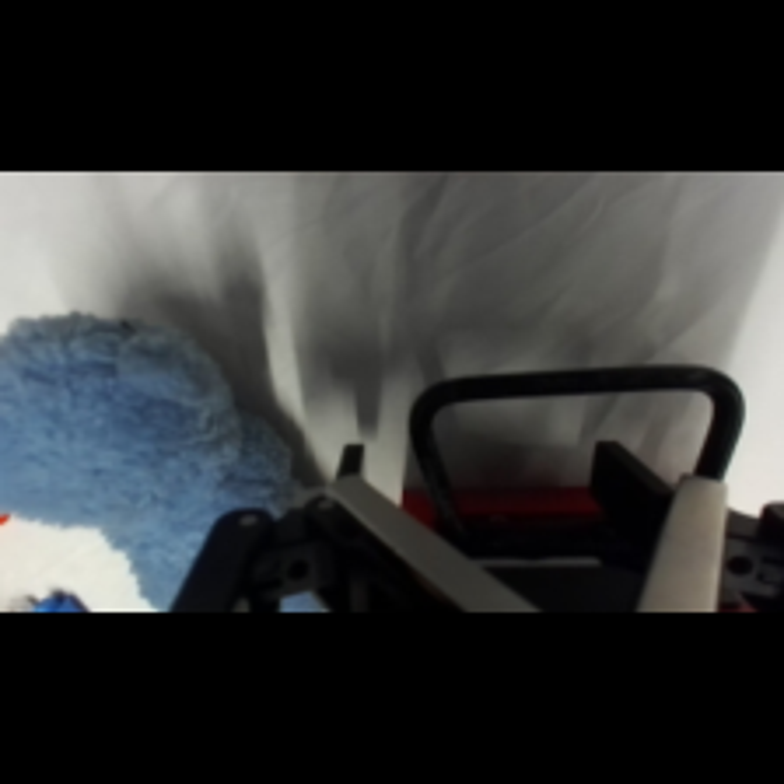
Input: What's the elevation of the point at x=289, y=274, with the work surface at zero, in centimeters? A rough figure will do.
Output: 0 centimeters
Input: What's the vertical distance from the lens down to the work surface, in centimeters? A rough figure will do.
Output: 15 centimeters
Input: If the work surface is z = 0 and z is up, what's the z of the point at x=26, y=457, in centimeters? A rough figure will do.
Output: 7 centimeters
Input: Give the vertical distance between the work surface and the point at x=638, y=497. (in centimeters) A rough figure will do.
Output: 5 centimeters
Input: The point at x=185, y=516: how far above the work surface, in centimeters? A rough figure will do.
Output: 5 centimeters
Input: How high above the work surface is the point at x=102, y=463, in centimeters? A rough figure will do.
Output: 6 centimeters
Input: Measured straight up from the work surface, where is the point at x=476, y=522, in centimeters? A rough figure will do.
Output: 3 centimeters
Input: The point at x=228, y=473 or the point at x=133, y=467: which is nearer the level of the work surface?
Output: the point at x=228, y=473
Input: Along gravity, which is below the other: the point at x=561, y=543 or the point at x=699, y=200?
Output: the point at x=699, y=200
